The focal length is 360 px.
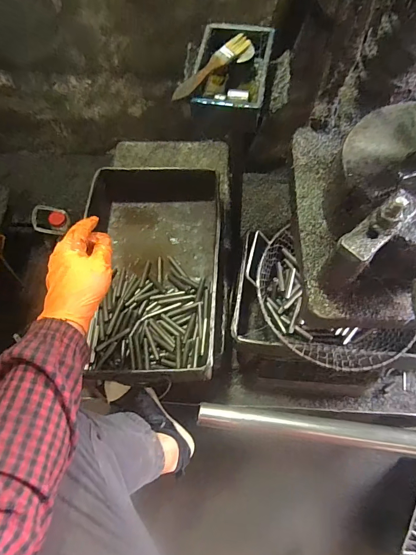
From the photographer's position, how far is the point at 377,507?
107.3 cm

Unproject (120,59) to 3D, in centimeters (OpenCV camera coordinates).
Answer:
(-30.7, -76.8, 127.1)

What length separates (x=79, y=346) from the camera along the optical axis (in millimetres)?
425

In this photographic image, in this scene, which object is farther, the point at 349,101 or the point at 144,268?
the point at 144,268

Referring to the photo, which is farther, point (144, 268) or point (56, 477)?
point (144, 268)

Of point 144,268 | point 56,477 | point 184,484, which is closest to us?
point 56,477

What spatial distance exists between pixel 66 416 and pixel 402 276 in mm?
397

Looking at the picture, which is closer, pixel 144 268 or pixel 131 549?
pixel 131 549

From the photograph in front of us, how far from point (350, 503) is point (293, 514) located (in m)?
0.181

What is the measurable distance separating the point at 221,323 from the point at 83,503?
1.386 feet

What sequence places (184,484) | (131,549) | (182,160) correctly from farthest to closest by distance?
(184,484) > (182,160) > (131,549)

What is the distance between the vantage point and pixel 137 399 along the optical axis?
0.805 m

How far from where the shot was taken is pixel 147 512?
1059 millimetres

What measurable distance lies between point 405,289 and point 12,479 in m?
0.436

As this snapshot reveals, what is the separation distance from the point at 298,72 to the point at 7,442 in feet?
4.225

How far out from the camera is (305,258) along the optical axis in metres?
0.418

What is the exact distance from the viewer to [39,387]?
382 millimetres

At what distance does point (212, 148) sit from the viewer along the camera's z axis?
97.3cm

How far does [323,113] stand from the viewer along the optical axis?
1.572ft

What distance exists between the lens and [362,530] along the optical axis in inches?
42.17

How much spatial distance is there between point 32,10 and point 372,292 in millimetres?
1331

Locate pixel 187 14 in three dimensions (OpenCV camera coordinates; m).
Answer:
(-0.064, -0.838, 1.142)

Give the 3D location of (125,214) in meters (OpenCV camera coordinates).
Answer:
(-0.203, -0.156, 0.891)
